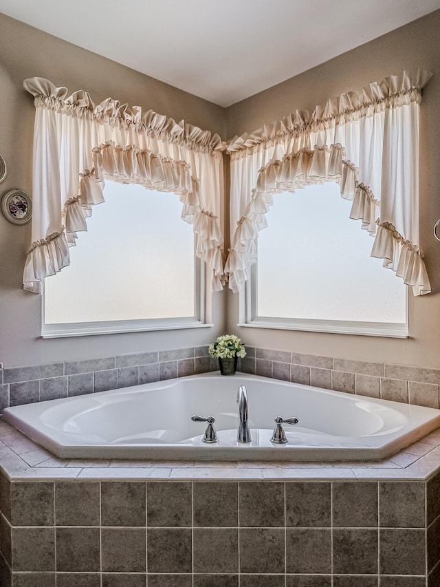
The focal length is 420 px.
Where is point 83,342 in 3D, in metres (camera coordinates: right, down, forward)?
(-0.82, 0.29, 2.50)

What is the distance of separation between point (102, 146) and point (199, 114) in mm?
990

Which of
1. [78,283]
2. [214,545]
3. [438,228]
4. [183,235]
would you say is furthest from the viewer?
[183,235]

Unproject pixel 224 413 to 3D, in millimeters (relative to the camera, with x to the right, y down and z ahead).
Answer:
(30, 805, 2791)

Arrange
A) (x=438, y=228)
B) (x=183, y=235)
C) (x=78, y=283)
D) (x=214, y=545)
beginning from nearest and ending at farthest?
(x=214, y=545)
(x=438, y=228)
(x=78, y=283)
(x=183, y=235)

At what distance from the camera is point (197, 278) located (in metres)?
3.24

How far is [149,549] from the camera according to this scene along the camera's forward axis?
4.67 ft

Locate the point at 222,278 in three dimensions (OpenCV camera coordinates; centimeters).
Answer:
(2, -11, 317)

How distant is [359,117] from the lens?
238 cm

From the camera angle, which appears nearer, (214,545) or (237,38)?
(214,545)

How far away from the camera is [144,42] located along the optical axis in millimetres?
2436

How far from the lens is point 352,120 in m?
2.41

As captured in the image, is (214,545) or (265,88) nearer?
(214,545)

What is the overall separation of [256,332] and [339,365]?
725mm

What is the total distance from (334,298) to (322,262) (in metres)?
0.26

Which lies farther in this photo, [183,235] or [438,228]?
[183,235]

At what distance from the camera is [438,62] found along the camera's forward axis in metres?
2.14

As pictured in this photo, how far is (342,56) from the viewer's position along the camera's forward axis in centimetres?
253

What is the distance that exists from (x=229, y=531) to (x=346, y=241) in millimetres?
1850

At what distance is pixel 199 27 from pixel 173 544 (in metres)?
2.48

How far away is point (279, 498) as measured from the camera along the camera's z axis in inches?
56.1

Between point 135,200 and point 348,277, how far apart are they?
150cm

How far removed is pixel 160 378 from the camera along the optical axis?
2855 mm
